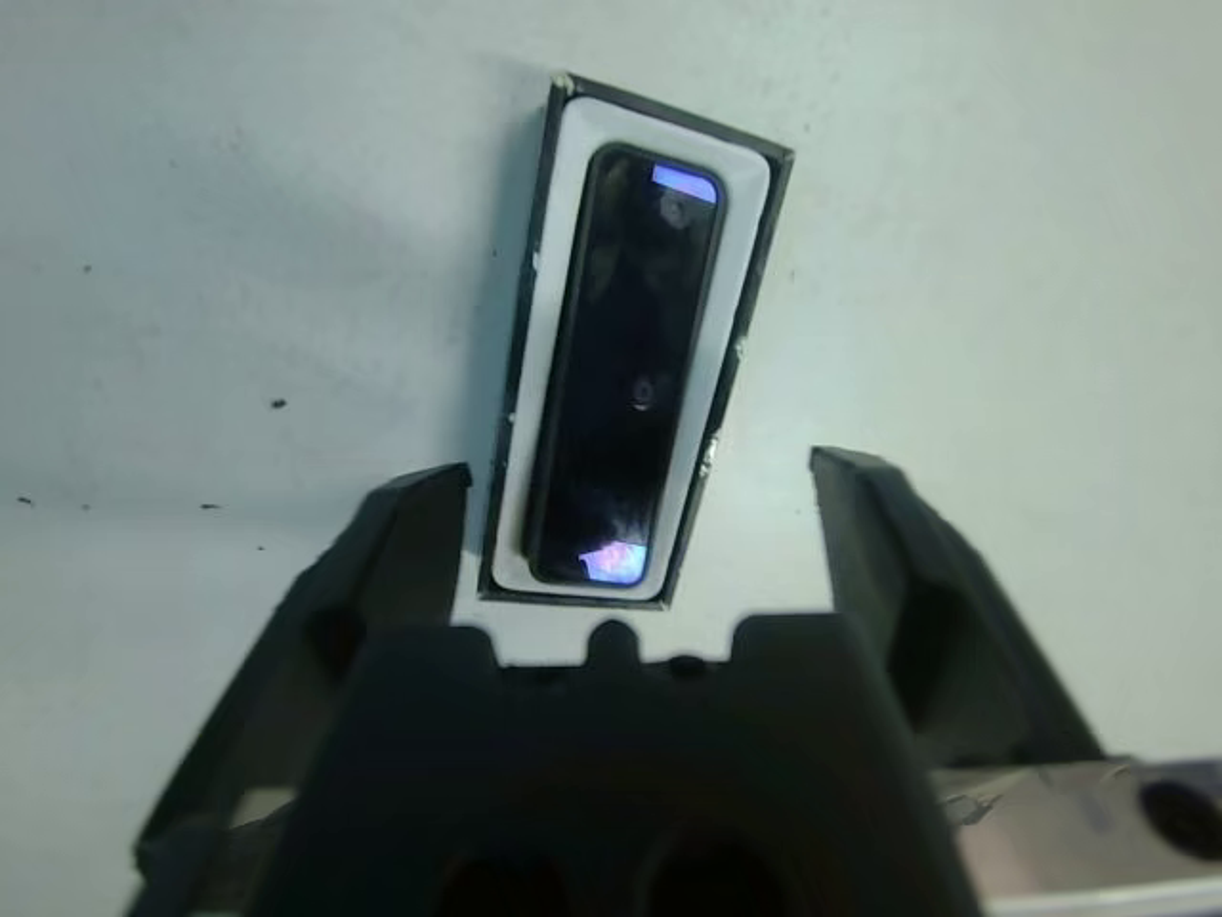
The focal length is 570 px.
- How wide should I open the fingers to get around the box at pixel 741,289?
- Approx. 4.7 centimetres
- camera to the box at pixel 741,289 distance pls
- Approx. 12.1 centimetres
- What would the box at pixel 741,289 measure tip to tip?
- Approx. 10.7 centimetres
